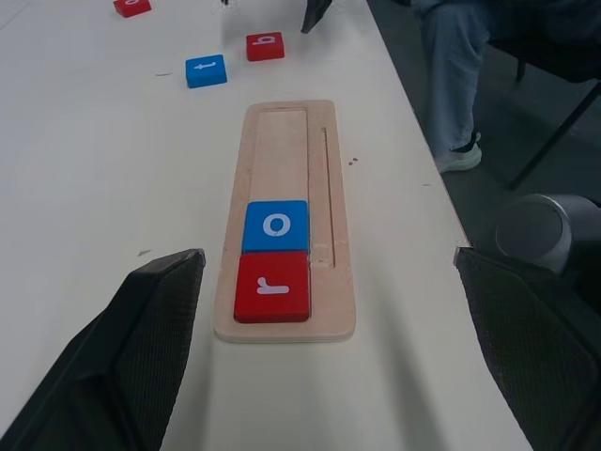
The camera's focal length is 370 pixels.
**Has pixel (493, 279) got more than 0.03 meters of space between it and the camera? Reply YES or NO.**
YES.

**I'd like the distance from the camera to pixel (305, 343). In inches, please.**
6.1 inches from the camera.

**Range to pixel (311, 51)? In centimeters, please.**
31.4 centimeters from the camera.

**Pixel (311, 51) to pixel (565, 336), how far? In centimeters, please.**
Somewhere around 30.4 centimeters.

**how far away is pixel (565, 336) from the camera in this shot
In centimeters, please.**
The depth is 6.4 centimeters.

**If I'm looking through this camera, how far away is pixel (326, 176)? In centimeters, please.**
21.3 centimeters from the camera.

